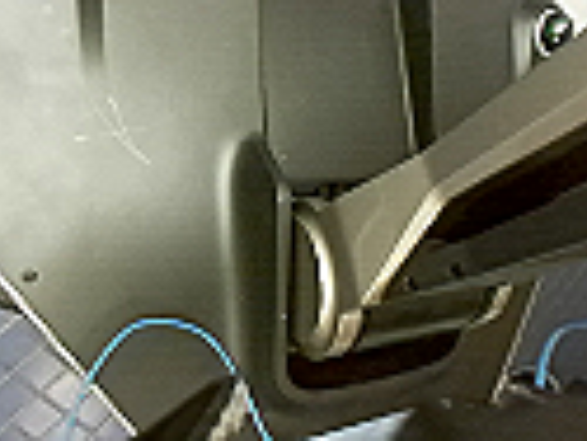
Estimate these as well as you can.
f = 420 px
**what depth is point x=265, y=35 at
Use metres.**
About 0.407 m

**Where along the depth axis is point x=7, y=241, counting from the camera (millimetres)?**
About 273 mm

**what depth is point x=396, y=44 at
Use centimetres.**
About 47.6 cm

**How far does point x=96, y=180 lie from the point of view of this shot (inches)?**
About 11.8 in

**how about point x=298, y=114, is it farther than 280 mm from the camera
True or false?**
True

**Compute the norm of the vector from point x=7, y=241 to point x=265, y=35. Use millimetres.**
About 285 mm

